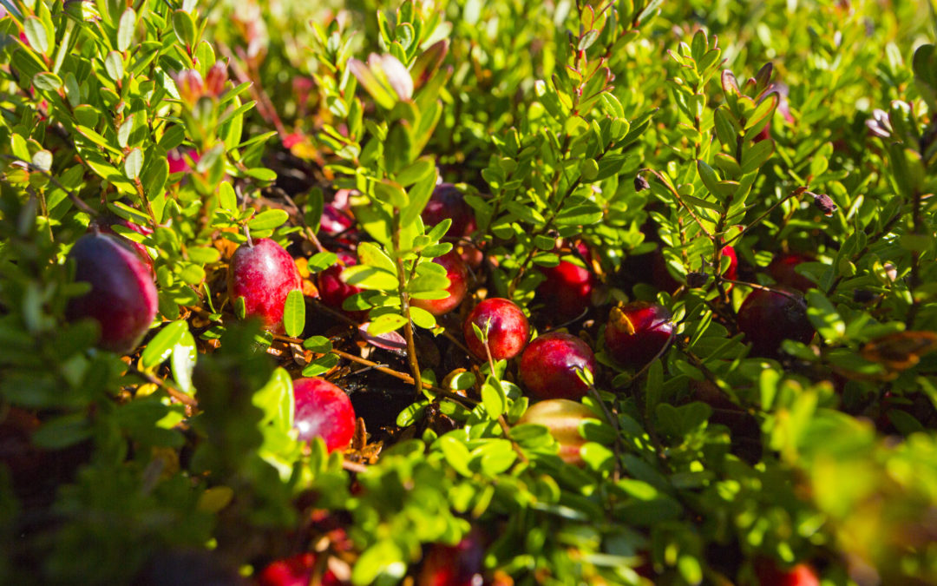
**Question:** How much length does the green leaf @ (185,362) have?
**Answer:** 1.1 centimeters

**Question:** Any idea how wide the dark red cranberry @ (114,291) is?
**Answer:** 1.5 centimeters

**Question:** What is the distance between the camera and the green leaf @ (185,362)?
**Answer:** 11.3 centimeters

